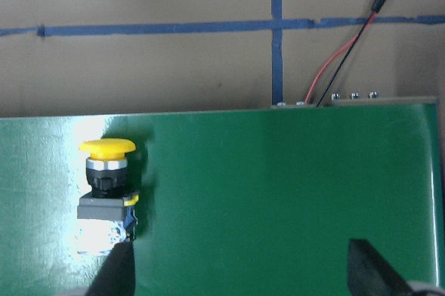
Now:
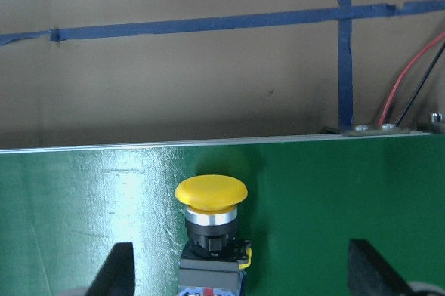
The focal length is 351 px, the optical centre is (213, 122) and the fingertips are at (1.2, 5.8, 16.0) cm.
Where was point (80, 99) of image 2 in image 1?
[58, 84]
